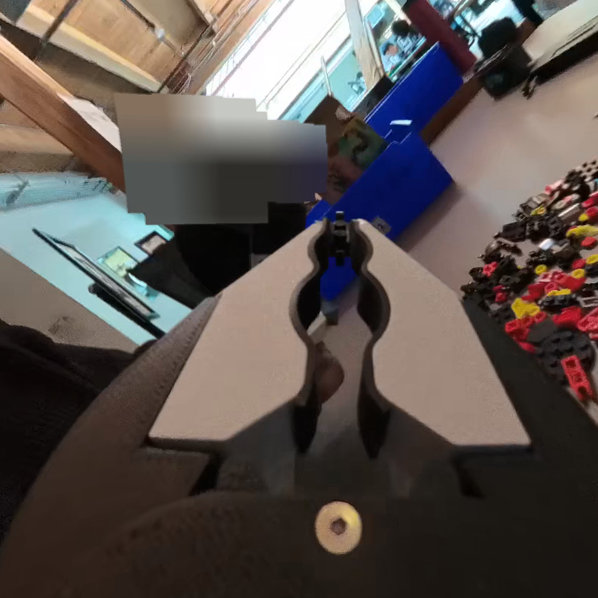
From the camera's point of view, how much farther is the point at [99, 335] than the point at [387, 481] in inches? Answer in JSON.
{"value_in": 144}
